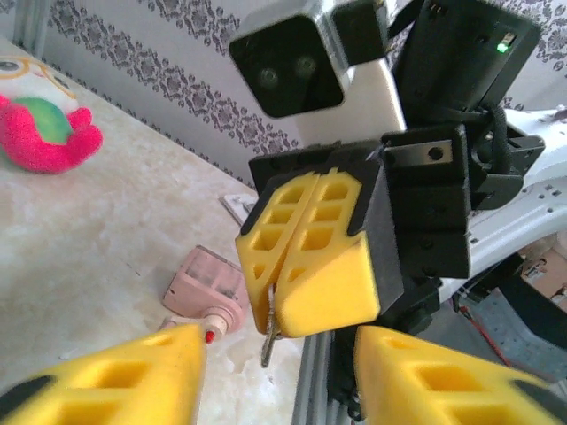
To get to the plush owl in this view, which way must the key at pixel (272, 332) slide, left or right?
Left.
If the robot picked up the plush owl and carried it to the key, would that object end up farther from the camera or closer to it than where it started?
Closer.
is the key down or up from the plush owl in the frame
Down.
